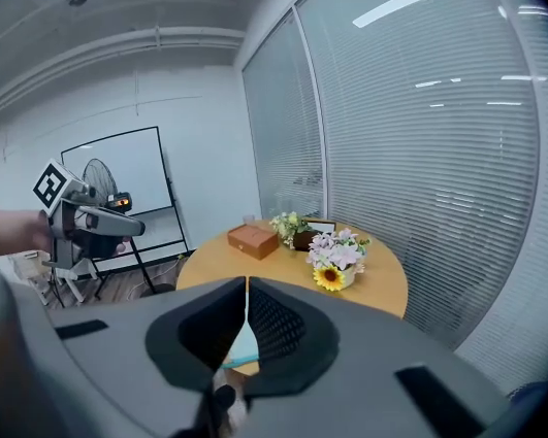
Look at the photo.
Input: How do the spot at pixel <154, 277> and the spot at pixel <340, 152> compare, which is closer to the camera?
Output: The spot at pixel <340, 152>.
Input: So how far away from us is the spot at pixel <204, 254> in this picture?
Output: About 80.2 cm.
Input: Depth-wise, the spot at pixel <208, 179> or the spot at pixel <340, 89>: which comes first?
Output: The spot at pixel <340, 89>.
Input: From this vantage point, how far off is the spot at pixel <226, 186>?
Output: About 202.3 cm.
Input: How far does the spot at pixel <340, 152> sit from the spot at pixel <204, 254>?
Output: About 102.5 cm.
